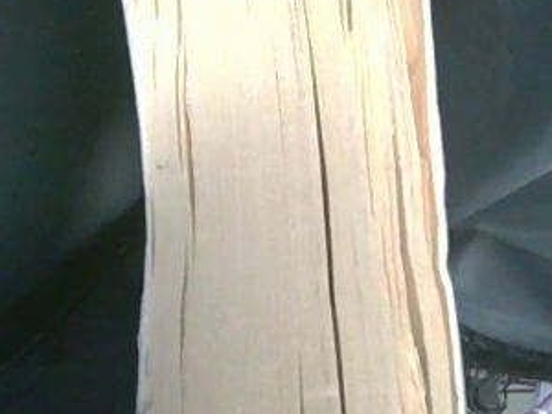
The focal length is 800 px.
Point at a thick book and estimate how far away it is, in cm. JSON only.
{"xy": [291, 260], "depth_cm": 8.3}
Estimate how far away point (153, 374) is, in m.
0.078
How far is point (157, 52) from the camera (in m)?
0.084
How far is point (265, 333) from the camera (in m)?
0.082
